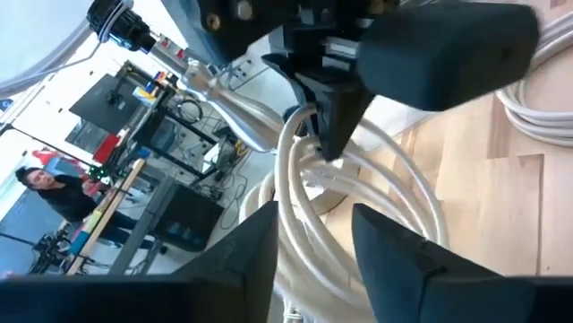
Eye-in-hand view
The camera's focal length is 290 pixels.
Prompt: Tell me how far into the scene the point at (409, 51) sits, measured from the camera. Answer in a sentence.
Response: The point at (409, 51) has a depth from the camera of 0.10 meters.

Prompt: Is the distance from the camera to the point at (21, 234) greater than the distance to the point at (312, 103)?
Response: yes

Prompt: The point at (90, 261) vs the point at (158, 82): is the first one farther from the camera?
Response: no

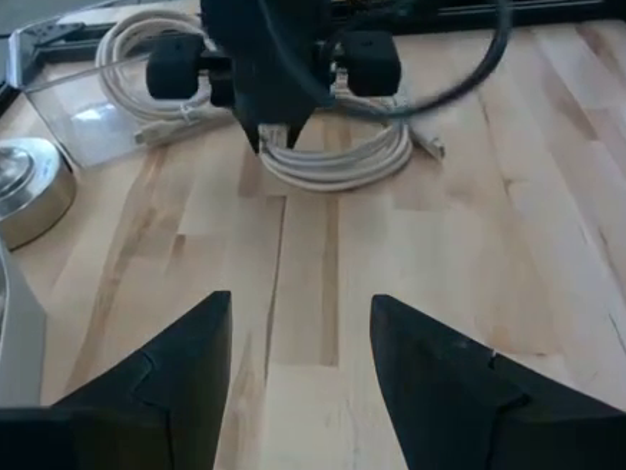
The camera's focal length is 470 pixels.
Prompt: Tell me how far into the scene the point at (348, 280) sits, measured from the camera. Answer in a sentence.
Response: The point at (348, 280) has a depth from the camera of 0.34 meters.

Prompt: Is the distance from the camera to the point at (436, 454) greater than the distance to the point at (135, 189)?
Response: no

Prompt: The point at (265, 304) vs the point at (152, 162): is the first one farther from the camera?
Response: no

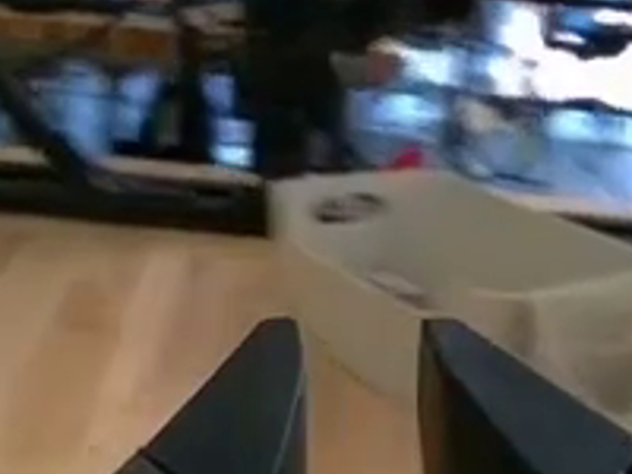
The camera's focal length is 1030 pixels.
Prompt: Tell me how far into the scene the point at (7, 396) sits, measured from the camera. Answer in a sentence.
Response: The point at (7, 396) has a depth from the camera of 0.50 meters.

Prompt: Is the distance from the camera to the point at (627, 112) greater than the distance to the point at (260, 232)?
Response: yes

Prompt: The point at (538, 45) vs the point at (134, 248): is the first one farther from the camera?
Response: yes

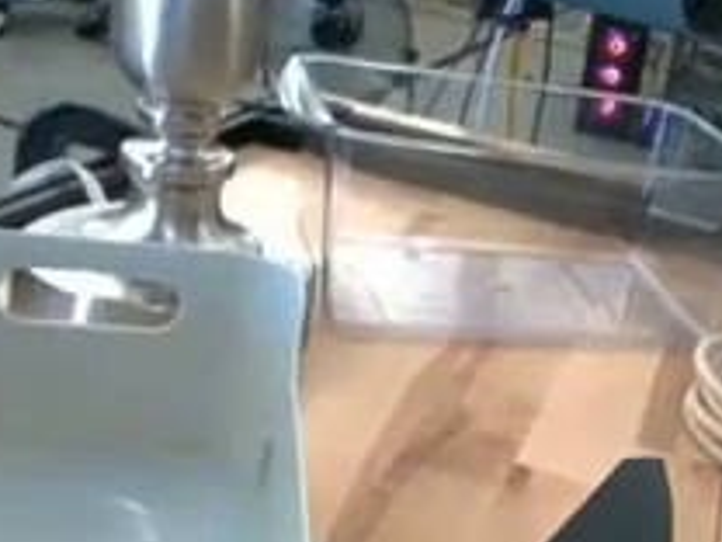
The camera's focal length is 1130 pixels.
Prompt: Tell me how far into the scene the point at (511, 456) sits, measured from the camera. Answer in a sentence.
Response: The point at (511, 456) has a depth from the camera of 0.49 meters.

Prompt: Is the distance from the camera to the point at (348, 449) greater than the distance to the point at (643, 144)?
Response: no

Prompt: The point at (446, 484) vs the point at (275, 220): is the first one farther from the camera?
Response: no

